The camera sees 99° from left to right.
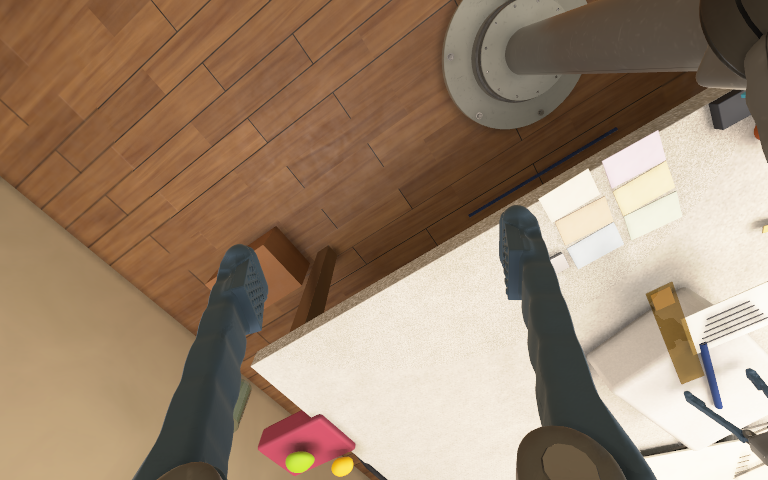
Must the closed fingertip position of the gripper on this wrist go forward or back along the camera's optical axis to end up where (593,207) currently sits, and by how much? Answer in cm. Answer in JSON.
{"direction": "forward", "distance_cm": 59.2}

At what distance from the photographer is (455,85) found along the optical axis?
1267 mm

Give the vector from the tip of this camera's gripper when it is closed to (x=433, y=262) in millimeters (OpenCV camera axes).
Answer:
(127, 51, 654)

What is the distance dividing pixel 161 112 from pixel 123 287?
35.56 inches

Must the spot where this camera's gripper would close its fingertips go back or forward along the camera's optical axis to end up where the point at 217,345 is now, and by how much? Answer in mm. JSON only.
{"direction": "back", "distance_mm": 66}

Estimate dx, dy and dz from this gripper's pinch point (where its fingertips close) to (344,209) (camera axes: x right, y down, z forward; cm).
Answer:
(-18.0, -14.7, 135.3)

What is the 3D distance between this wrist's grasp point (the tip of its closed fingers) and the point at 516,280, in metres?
0.071

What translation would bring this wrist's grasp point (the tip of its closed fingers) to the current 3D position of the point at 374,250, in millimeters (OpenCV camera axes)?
(-44, 46, 1450)

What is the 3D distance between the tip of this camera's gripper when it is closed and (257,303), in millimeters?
65

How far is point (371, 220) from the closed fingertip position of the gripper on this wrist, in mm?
1384

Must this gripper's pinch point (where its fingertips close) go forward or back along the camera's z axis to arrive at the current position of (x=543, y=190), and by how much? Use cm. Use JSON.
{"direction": "forward", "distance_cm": 60.8}

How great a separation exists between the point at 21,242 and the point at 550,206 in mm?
1994

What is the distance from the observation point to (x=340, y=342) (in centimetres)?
94.1

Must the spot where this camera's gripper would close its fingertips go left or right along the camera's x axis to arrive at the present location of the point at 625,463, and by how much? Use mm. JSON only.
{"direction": "right", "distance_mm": 48}

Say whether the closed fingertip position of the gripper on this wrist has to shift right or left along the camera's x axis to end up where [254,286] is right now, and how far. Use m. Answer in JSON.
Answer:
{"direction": "left", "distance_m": 0.058}

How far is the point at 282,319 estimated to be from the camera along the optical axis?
1805 mm

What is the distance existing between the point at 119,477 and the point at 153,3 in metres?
1.751

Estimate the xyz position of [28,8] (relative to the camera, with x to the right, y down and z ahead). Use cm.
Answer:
(-126.9, -82.6, 117.9)

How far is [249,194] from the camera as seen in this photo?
4.895ft

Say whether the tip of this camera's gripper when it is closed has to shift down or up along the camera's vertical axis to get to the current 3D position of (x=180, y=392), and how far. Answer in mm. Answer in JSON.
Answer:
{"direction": "down", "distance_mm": 37}
